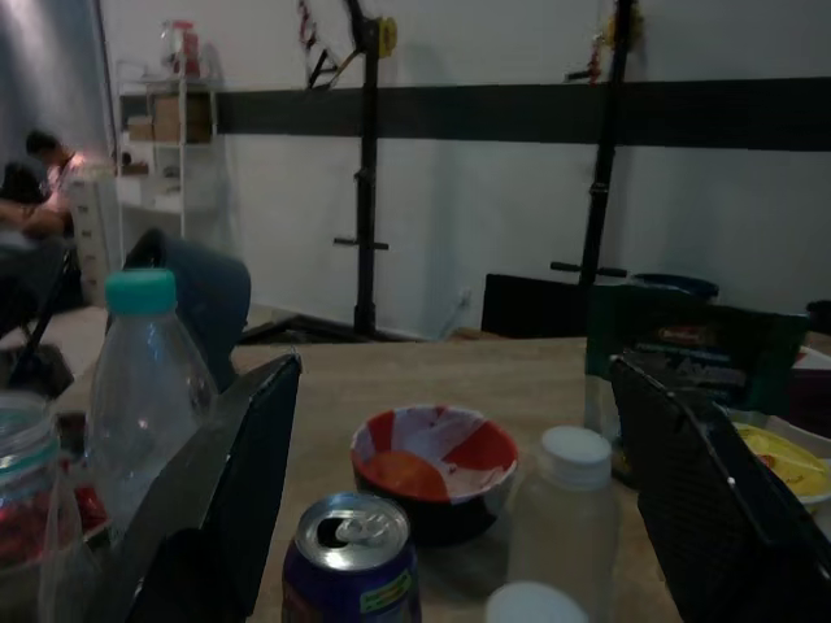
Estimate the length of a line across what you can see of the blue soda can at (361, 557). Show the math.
Real span ≈ 6.0 cm
Edges: (286, 557), (416, 557)
Span in pixels = 416 − 286 = 130 px
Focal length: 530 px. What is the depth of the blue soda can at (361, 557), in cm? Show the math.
Depth = focal length × real span / span in pixels = 530 × 6.0 / 130 = 24.5 cm
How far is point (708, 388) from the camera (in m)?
0.421
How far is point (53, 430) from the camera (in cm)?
15.1
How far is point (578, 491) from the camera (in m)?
0.282
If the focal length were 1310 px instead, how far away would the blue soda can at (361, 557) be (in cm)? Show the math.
Depth = focal length × real span / span in pixels = 1310 × 6.0 / 130 = 60.5 cm
